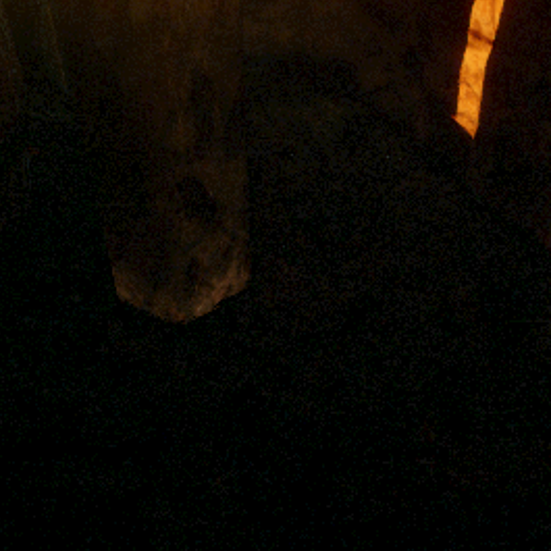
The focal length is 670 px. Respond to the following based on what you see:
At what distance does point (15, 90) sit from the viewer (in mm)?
1372

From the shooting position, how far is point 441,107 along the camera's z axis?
73.8 inches

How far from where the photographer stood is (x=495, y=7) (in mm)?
1528

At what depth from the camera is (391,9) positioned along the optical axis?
1.88m

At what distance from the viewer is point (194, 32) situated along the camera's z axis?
1171 millimetres

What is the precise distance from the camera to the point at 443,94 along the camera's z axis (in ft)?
6.06

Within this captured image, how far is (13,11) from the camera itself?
1.55 m

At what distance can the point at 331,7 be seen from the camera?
205 cm

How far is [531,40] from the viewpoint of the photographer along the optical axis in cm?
146
